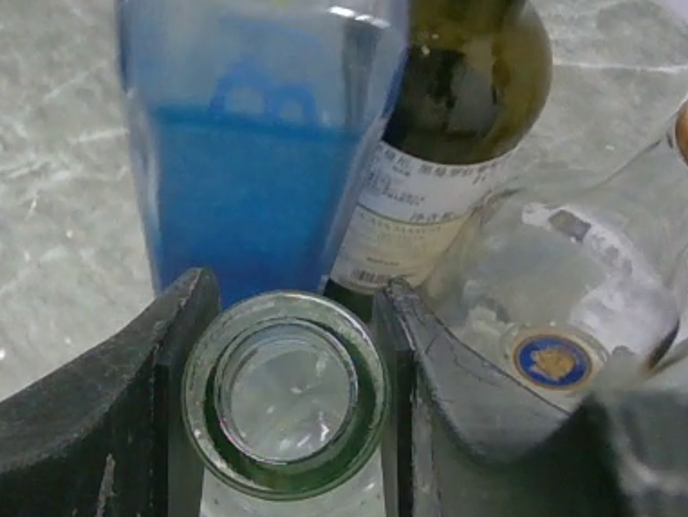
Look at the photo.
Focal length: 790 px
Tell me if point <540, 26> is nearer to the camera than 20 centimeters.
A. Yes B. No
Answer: B
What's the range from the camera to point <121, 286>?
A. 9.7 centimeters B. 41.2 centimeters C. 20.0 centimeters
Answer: B
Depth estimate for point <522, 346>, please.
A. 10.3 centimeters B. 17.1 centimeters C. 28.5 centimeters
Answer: C
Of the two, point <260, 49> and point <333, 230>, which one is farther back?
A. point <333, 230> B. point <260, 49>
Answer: A
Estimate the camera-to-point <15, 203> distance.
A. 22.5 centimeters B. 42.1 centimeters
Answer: B
